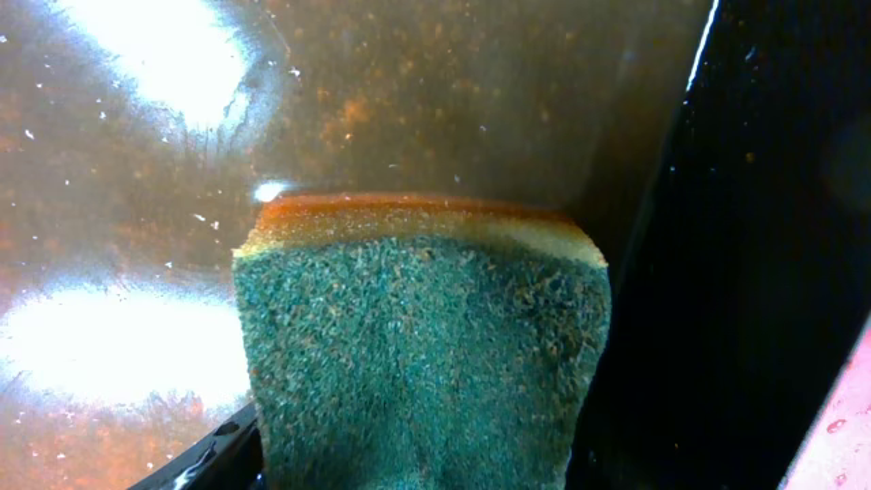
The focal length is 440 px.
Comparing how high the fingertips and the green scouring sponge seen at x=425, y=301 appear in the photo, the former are lower.
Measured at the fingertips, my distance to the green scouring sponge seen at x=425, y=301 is 0.036 metres.
